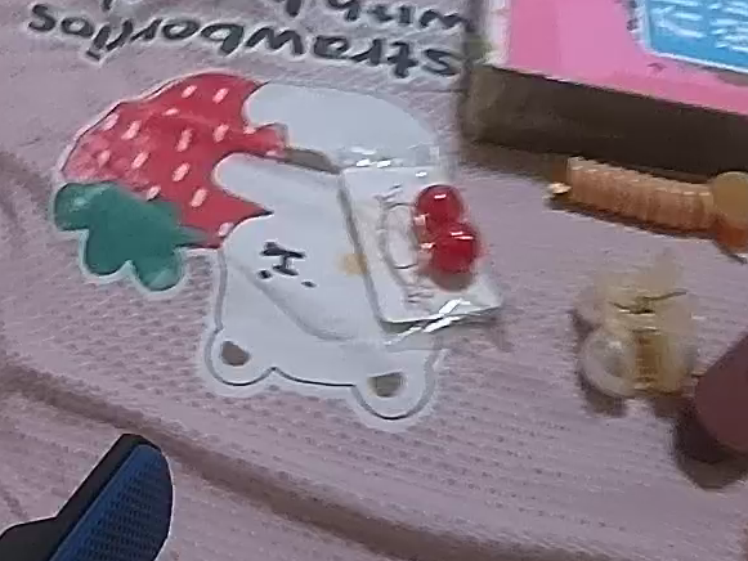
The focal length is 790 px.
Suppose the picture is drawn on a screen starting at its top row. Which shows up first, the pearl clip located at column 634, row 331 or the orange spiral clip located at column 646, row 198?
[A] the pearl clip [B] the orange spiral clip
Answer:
[B] the orange spiral clip
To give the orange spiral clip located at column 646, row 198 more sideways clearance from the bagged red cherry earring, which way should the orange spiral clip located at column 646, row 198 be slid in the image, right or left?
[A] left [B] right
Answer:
[B] right
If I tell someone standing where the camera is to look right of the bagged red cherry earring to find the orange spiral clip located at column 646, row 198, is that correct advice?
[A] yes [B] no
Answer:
[A] yes
